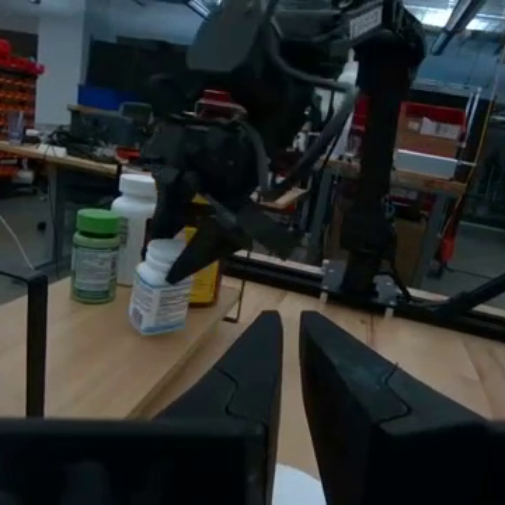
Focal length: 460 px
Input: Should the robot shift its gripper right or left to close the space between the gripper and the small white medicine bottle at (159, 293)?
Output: left
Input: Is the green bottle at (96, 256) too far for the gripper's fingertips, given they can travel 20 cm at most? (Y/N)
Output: Y
